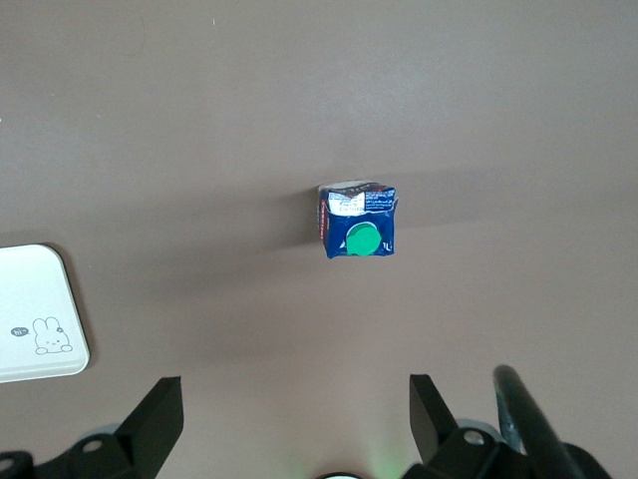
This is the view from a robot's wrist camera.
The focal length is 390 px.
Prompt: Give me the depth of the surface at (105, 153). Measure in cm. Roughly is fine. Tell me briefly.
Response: Close to 54 cm.

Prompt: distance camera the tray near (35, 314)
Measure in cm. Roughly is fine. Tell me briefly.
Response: Around 60 cm.

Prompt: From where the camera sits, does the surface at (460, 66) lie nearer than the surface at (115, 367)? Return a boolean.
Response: true

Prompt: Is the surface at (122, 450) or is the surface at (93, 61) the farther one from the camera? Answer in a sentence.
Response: The more distant is the surface at (93, 61).

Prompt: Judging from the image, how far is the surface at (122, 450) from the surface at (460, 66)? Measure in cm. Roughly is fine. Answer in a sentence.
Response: I get 56 cm.

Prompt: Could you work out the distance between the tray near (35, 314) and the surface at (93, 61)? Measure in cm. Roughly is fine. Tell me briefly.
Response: Somewhere around 39 cm.

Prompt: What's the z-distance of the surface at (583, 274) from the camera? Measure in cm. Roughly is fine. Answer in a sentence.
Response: The surface at (583, 274) sits about 59 cm away.

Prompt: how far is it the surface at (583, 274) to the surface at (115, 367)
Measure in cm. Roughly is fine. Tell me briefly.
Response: ~76 cm

